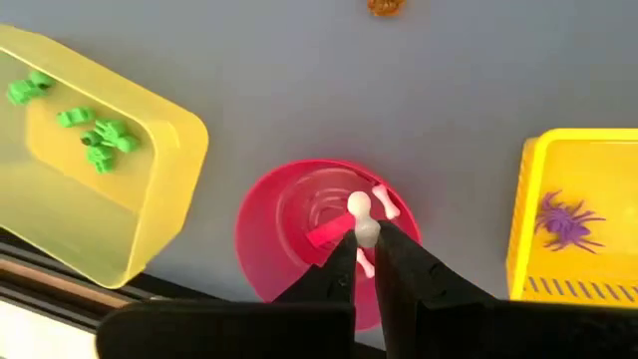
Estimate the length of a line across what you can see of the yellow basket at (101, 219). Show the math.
Actual size ≈ 13.5 cm
Edges: (30, 243), (117, 76)
Size in pixels = sqrt((117 - 30)^2 + (243 - 76)^2) = 188 px
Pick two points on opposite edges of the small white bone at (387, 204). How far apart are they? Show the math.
Actual size ≈ 2.5 cm
Edges: (376, 185), (394, 216)
Size in pixels = sqrt((394 - 376)^2 + (216 - 185)^2) = 36 px
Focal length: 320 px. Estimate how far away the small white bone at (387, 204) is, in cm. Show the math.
Depth = focal length * actual size / size in pixels = 320 * 2.5 / 36 = 22.2 cm
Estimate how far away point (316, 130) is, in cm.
22.4
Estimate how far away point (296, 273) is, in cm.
24.9
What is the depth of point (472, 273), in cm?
22.8
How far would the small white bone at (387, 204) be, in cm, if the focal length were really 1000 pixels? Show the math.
Depth = focal length * actual size / size in pixels = 1000 * 2.5 / 36 = 69.4 cm
